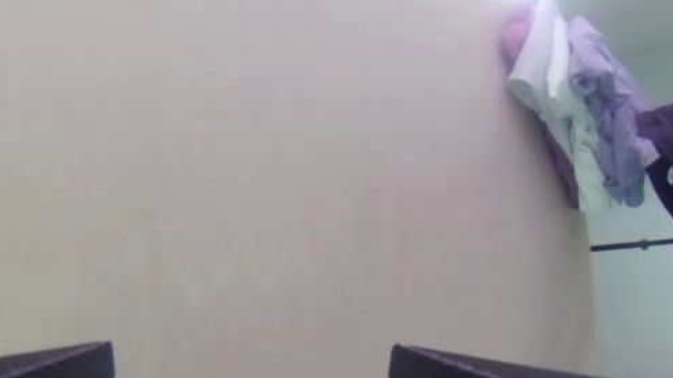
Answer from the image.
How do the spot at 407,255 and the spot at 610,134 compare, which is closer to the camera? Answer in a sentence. That's the spot at 407,255.
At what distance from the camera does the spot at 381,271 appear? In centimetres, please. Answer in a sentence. I'd estimate 38.0 centimetres.
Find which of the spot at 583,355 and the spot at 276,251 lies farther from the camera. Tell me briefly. The spot at 583,355, I'd say.
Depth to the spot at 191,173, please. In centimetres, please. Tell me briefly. About 28.0 centimetres from the camera.
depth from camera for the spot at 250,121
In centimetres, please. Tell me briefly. Approximately 31.8 centimetres.
